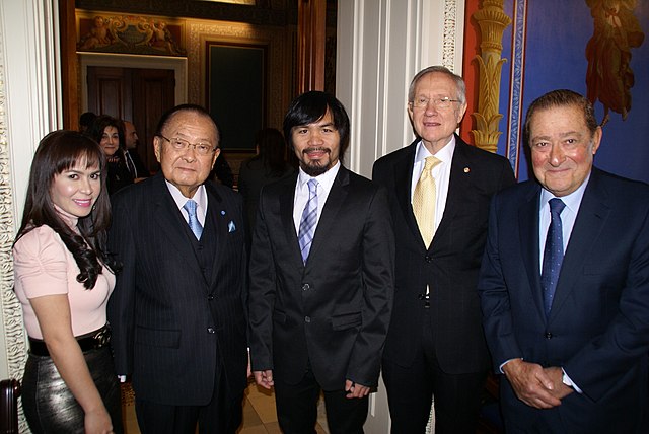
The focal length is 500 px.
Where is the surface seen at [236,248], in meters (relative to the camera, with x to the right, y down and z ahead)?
(-0.38, 0.14, 2.17)

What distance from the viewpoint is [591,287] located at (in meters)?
1.72

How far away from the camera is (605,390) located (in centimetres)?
173

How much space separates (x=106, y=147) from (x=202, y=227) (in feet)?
7.22

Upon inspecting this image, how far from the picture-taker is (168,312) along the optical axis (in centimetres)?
194

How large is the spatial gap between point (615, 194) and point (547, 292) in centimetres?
42

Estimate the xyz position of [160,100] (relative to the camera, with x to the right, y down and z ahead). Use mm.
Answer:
(-3225, -2287, 9852)

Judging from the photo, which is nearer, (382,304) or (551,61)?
(382,304)

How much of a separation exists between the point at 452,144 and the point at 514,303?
0.74 metres

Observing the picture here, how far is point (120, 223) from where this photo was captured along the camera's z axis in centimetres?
198

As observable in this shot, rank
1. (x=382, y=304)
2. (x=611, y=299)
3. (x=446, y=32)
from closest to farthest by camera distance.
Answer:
(x=611, y=299) → (x=382, y=304) → (x=446, y=32)

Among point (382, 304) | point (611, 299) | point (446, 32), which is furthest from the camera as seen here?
point (446, 32)

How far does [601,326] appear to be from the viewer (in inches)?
68.7

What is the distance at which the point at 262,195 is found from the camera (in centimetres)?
224

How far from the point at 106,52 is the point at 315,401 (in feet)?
29.5

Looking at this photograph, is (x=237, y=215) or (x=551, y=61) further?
(x=551, y=61)

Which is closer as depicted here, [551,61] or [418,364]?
[418,364]

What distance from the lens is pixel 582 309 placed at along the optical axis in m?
1.74

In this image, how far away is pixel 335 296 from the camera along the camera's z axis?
2.06m

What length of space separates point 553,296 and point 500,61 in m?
1.49

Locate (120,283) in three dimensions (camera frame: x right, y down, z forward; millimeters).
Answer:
(-786, 256, 1925)

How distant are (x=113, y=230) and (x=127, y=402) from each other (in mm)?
2178

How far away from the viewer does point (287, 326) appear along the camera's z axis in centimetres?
211
